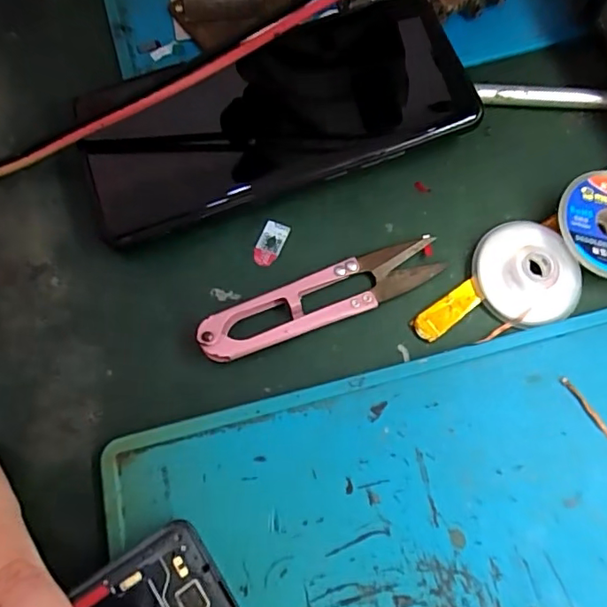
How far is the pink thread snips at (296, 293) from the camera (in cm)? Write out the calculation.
Edges: (202, 352), (443, 264)
Actual span ≈ 10.1 cm
Apparent span = √((443 − 202)² + (352 − 264)²) = 257 px
Focal length ≈ 550 px
Distance from the camera = focal length × actual span ÷ apparent span = 550 × 10.1 ÷ 257 = 21.6 cm
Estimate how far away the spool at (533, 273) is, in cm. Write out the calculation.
Edges: (471, 272), (581, 272)
Actual span ≈ 4.5 cm
Apparent span = 581 − 471 = 110 px
Distance from the camera = focal length × actual span ÷ apparent span = 550 × 4.5 ÷ 110 = 22.5 cm
